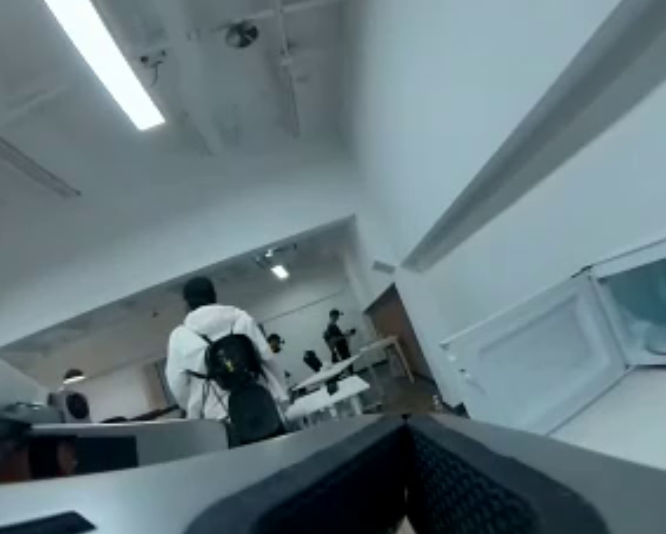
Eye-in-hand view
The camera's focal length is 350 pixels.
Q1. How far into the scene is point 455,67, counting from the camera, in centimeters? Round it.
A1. Estimated at 119 cm.

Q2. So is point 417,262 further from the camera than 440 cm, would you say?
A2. No

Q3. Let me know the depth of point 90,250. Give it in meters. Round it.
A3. That's 3.44 m.

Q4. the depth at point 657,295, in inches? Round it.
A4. I'd estimate 25 in.

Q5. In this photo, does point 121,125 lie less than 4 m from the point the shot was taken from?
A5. Yes

